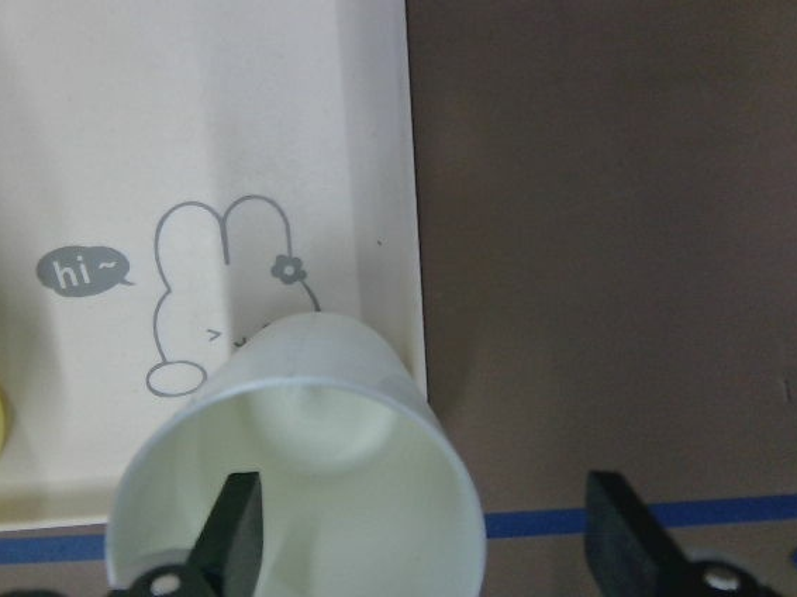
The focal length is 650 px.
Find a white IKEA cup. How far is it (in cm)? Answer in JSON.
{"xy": [316, 407], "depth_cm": 21.5}
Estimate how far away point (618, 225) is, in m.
0.206
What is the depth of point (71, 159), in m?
0.194
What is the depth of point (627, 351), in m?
0.216
